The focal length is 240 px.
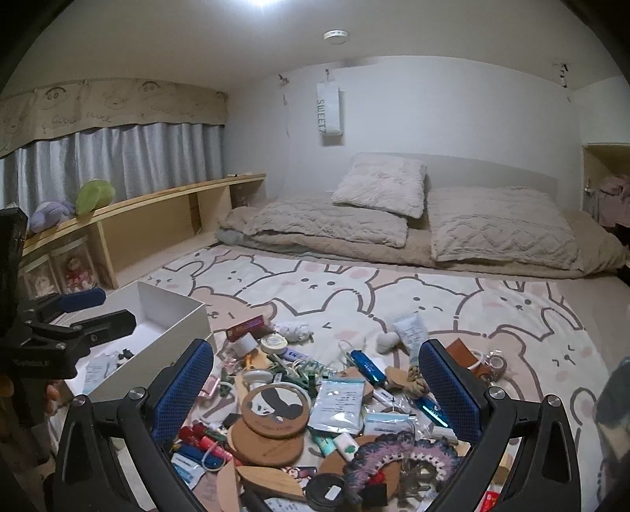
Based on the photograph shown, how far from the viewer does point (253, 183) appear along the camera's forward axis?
1422 millimetres

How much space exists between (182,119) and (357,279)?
1.281 metres

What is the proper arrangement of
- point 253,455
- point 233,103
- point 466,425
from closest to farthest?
1. point 466,425
2. point 253,455
3. point 233,103

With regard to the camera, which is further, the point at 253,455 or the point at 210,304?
the point at 210,304

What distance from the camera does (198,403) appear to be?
331 mm

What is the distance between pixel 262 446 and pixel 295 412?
7.3 centimetres

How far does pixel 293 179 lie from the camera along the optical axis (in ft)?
4.427

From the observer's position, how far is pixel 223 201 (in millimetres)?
1152

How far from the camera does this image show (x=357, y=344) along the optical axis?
18.12 inches

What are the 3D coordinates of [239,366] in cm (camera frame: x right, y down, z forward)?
(-14.4, 17.5, 40.9)

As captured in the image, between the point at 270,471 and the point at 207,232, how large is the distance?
1278 millimetres

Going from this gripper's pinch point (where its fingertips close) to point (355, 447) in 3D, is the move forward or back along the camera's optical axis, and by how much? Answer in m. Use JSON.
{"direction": "forward", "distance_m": 0.100}

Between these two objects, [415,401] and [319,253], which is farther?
[319,253]

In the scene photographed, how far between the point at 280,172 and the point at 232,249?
2.015 ft

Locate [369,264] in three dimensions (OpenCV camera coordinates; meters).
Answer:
(0.182, -0.022, 0.832)

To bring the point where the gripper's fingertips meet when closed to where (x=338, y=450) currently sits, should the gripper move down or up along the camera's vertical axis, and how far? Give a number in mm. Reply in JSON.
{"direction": "down", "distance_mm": 178}

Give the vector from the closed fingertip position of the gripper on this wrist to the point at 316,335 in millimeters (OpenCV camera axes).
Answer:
(-4, 100, 374)

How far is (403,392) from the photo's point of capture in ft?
1.062

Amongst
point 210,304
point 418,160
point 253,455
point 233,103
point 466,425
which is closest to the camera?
point 466,425

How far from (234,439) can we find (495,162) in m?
1.402

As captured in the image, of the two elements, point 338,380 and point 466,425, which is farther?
point 338,380

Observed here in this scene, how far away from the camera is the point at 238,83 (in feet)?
3.728

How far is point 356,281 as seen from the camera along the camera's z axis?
28.28 inches

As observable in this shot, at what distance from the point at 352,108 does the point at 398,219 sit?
669mm

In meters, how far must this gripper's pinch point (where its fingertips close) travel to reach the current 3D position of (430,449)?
0.237

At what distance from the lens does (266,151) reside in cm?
133.1

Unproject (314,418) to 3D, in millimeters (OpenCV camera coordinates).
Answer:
(-4, 200, 287)
